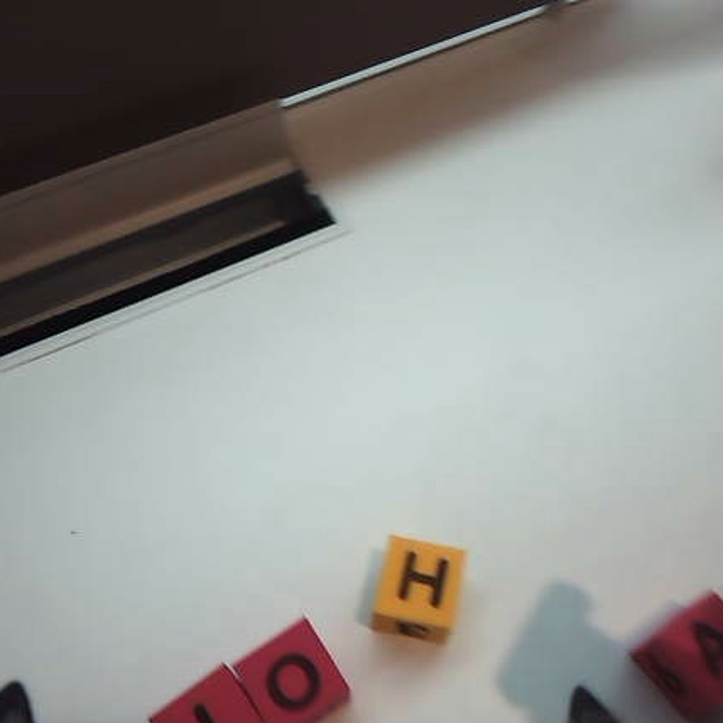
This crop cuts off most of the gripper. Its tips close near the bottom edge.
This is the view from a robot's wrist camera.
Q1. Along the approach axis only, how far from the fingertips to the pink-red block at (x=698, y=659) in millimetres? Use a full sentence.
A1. The fingertips would draw level with the pink-red block at (x=698, y=659) after a forward move of 261 mm.

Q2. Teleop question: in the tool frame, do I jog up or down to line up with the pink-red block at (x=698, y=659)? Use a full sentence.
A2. In gripper coordinates, the vertical direction toward the pink-red block at (x=698, y=659) is down.

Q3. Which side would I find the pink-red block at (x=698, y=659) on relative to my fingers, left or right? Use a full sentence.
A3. To center on the pink-red block at (x=698, y=659), the arm must translate right.

